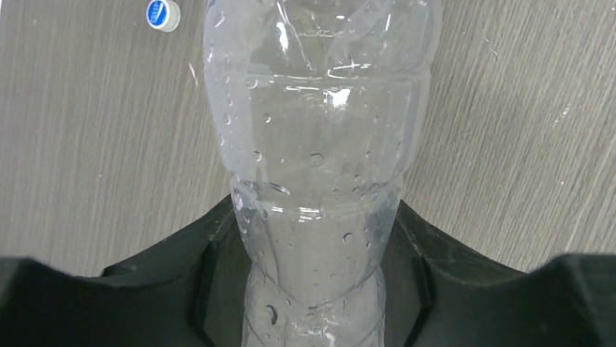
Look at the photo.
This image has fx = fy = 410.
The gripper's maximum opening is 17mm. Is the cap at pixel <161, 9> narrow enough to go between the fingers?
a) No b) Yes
a) No
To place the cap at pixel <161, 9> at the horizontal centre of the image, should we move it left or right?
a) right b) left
a) right
